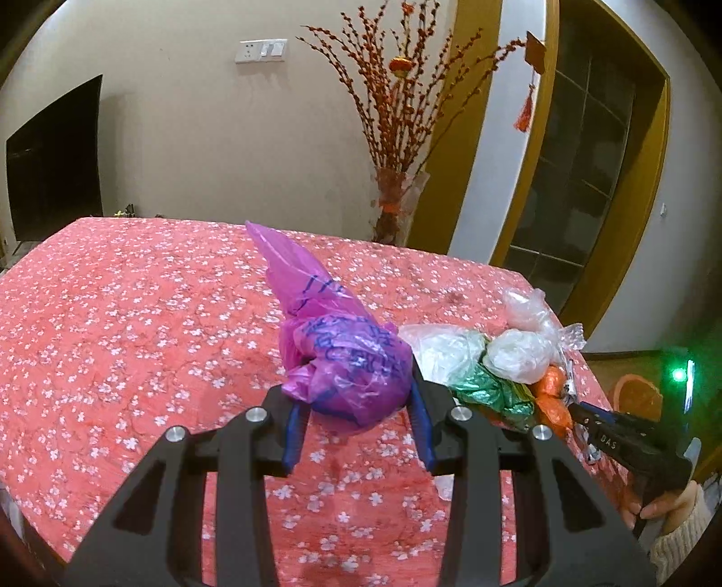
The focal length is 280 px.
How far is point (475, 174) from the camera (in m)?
0.83
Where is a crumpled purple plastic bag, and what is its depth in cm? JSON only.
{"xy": [342, 361], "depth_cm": 9.1}
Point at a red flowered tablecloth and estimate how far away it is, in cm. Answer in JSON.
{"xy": [135, 339], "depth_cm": 22.4}
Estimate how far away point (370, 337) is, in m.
0.10
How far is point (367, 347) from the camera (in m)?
0.10
